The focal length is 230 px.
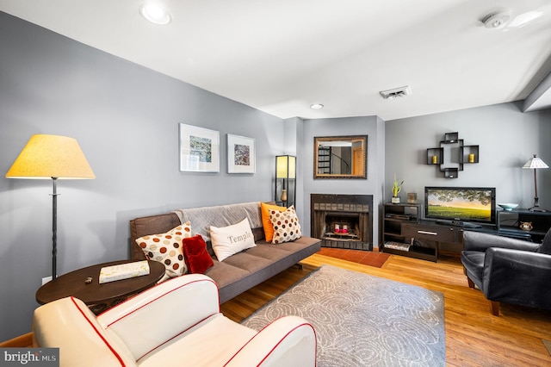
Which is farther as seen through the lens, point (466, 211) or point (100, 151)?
point (466, 211)

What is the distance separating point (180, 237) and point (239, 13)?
180 centimetres

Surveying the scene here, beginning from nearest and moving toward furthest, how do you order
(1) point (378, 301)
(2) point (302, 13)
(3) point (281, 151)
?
(2) point (302, 13) → (1) point (378, 301) → (3) point (281, 151)

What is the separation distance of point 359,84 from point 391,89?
0.45m

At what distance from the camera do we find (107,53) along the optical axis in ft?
6.88

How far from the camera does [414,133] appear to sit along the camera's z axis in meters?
4.12

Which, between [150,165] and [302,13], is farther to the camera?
[150,165]

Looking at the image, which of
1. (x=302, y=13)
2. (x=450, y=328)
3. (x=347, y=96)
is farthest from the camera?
(x=347, y=96)

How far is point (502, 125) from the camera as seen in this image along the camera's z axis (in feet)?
11.3

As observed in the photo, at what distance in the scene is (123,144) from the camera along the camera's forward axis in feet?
7.23

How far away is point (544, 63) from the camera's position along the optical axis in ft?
7.43

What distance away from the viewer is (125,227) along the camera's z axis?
7.27 feet

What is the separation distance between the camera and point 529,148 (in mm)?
3305

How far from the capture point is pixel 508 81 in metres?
2.66

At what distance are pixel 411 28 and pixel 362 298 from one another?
2.44 m

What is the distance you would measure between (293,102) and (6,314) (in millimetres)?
3500

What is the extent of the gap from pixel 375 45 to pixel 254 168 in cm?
224

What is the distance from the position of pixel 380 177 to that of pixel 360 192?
1.85 ft

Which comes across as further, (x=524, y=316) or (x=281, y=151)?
(x=281, y=151)

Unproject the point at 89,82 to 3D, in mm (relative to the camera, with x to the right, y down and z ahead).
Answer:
(-1601, -869, 1993)

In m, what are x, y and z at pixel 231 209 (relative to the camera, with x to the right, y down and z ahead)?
(-0.56, 0.33, 2.92)

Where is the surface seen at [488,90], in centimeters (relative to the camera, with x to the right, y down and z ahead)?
(271, -118, 295)

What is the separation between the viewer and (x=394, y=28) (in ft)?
5.74
